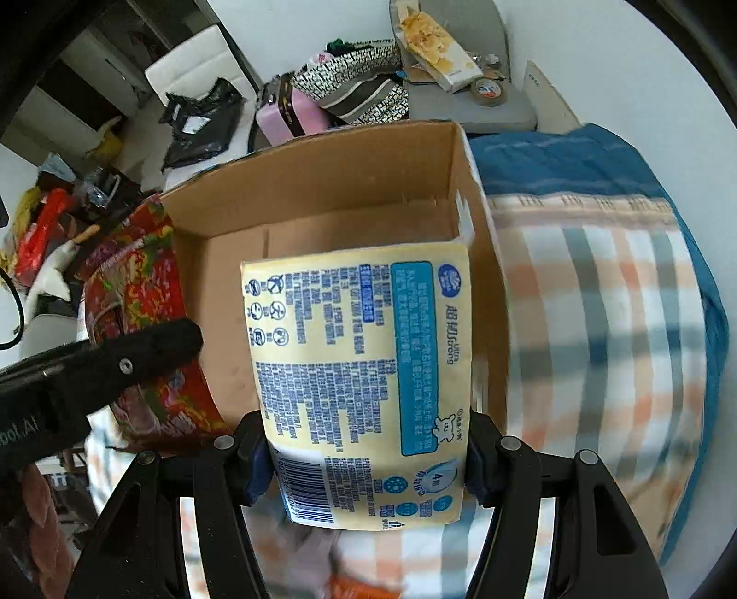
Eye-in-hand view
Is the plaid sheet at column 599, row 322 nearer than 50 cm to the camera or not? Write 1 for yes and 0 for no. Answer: 1
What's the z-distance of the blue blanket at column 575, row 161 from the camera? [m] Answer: ~0.243 m
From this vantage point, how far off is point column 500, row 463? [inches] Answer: ~2.7 in
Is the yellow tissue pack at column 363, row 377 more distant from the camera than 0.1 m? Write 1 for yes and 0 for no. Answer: 0
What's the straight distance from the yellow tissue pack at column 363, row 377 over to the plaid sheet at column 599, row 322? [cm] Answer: ~27.4 cm
